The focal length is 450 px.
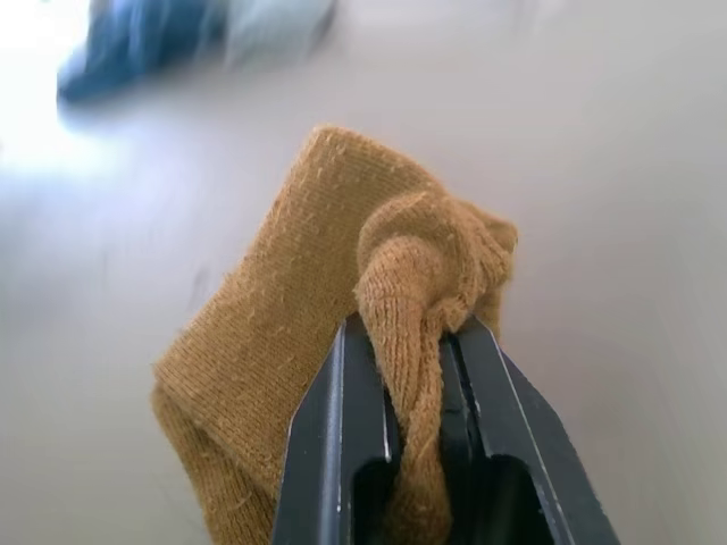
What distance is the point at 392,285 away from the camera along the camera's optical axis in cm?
7.5

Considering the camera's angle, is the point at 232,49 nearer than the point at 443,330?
No

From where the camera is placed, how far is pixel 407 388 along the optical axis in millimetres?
64

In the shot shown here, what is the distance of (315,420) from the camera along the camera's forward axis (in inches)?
2.40

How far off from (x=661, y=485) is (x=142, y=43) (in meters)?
0.364

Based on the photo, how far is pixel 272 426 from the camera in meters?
0.090

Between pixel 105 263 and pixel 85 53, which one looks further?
pixel 85 53

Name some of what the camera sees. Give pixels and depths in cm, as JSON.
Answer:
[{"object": "sock", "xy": [341, 274], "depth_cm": 10.6}]

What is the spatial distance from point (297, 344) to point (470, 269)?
0.136ft

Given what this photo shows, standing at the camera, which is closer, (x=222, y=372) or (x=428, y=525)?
(x=428, y=525)

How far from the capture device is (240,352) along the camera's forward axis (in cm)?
9.9

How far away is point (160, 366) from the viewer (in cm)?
10.0

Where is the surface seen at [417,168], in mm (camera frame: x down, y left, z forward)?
(-24, -14, 105)

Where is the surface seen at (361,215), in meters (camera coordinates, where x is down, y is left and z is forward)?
(-0.014, -0.001, 0.108)

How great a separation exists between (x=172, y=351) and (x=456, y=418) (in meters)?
0.069

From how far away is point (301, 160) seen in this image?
11.8 centimetres

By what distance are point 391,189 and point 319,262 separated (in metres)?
0.024

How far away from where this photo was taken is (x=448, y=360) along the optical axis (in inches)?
2.77
